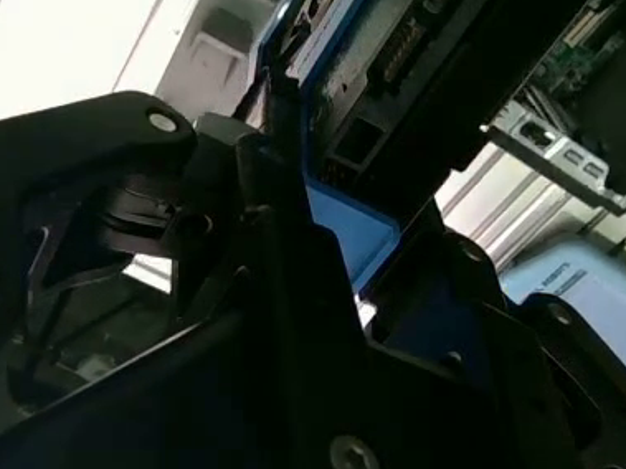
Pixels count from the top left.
(1) What distance separates pixel (256, 403) from the camera? Report lengths in cm. Round it. Say it as you would aloud.
Solution: Seven centimetres
(2) How far away does pixel (496, 63) sit from the point where this was shot? Report lengths in cm. Round it. Say it as you would aloud.
Solution: Eleven centimetres
(3) Tell me the distance from the viewpoint to pixel (296, 374). Report lengths in cm. Round it. Say it as you would aloud.
Solution: Seven centimetres
